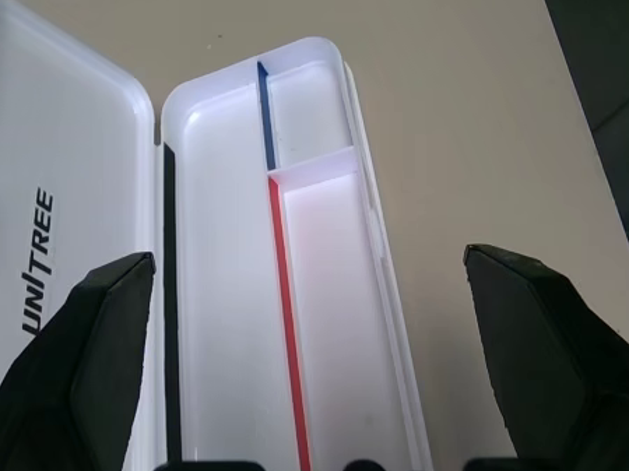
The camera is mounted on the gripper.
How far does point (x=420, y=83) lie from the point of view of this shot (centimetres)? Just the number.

23.4

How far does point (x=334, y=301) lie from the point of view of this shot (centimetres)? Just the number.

19.9

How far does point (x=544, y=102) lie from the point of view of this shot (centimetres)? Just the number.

21.4

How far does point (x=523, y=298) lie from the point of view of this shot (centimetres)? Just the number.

9.6

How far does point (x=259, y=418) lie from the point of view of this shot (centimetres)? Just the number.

18.6

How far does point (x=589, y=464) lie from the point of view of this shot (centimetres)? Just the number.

8.0

